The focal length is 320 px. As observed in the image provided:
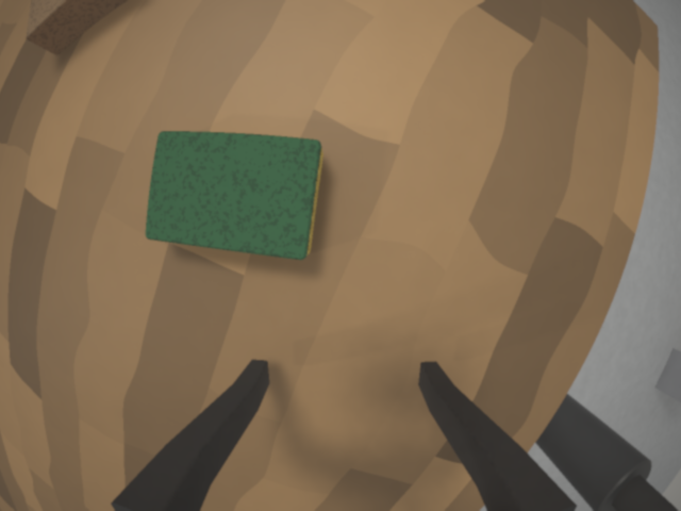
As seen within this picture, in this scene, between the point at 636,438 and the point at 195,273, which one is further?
the point at 636,438

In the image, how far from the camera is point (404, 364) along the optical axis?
176 mm

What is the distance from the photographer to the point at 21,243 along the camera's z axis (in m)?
0.165

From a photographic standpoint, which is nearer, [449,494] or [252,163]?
[252,163]

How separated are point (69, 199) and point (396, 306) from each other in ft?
0.751

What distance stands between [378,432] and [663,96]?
2.216 metres

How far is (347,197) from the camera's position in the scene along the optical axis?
165mm

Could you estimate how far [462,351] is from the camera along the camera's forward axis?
0.576ft

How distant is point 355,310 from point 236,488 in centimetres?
17.1

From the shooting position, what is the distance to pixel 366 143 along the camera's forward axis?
0.162 m

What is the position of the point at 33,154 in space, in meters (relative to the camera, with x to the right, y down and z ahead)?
(-0.241, -0.078, 0.158)

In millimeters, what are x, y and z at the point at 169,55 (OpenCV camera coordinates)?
(-109, -125, 153)

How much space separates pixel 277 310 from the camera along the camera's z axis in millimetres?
172

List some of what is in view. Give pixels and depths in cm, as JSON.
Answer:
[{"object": "sponge", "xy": [235, 192], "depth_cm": 14.0}]

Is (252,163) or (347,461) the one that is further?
(347,461)

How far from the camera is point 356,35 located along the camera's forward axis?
0.506 ft

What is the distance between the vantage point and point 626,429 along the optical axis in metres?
1.187

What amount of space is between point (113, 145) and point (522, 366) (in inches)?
11.94
